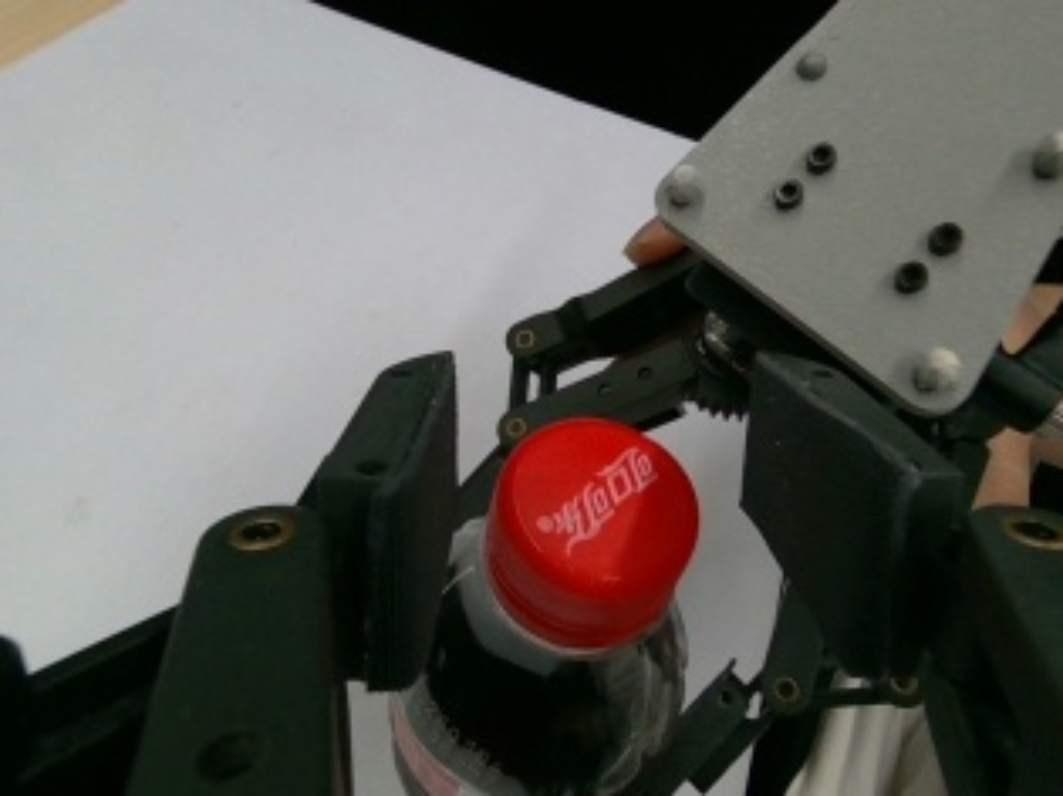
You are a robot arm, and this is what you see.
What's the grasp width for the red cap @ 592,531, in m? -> 0.030 m
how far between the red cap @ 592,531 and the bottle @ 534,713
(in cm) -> 3.8 cm
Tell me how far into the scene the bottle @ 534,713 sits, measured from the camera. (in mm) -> 124 mm
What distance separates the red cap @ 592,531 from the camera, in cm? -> 10.9 cm
